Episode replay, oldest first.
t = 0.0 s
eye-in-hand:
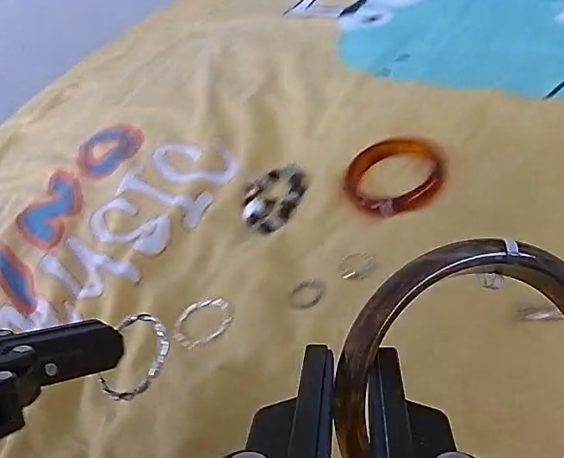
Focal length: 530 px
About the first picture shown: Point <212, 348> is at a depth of 12.8 inches.
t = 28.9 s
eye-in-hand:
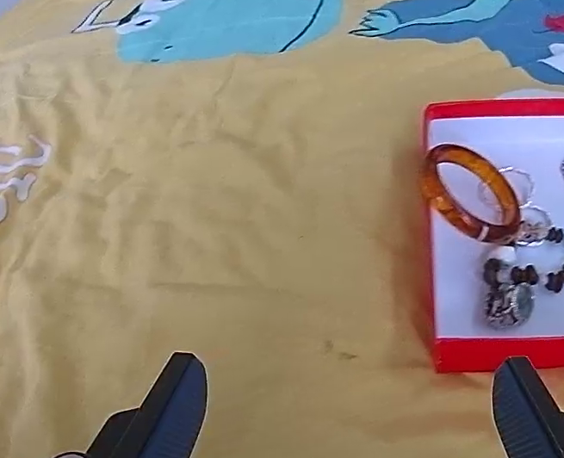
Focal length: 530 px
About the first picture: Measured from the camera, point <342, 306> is 12.6 inches away.
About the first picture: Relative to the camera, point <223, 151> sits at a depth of 19.0 inches.
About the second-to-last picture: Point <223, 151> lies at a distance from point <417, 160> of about 7.1 inches.
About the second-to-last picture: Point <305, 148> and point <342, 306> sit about 7.1 inches from each other.
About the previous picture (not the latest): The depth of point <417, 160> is 15.4 inches.
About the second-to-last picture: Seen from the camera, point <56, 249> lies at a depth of 17.5 inches.
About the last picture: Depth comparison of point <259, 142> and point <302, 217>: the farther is point <259, 142>.
